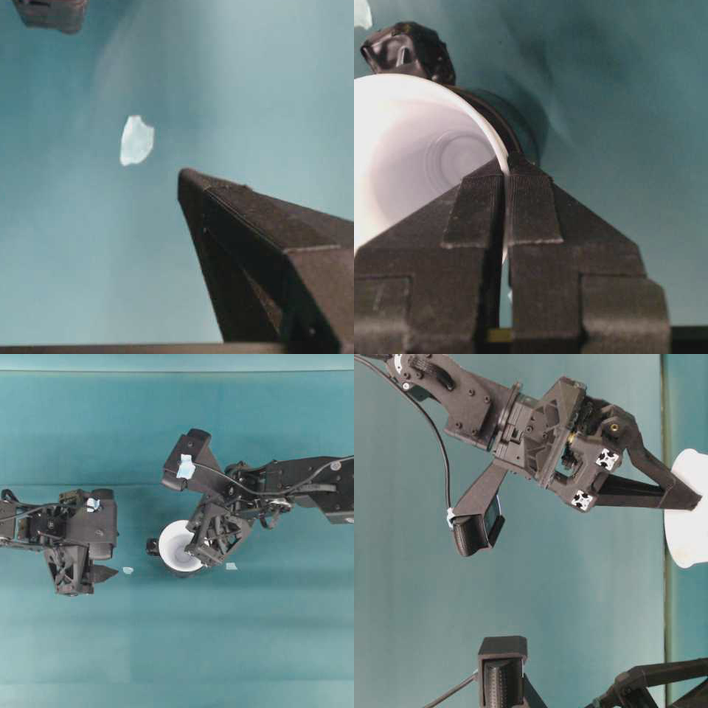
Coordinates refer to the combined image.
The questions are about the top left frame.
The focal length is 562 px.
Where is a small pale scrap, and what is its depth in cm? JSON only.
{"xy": [137, 140], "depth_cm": 21.0}
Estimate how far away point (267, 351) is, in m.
0.083
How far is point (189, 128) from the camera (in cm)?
21.0
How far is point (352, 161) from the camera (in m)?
0.210
